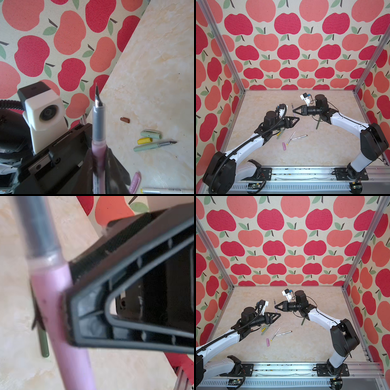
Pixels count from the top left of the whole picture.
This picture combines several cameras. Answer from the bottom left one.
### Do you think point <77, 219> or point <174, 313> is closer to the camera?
point <174, 313>

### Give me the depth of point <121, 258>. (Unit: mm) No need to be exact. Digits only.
72

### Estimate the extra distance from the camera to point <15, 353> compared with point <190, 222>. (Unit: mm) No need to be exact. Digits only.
228

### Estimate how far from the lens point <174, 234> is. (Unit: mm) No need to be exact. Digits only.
80

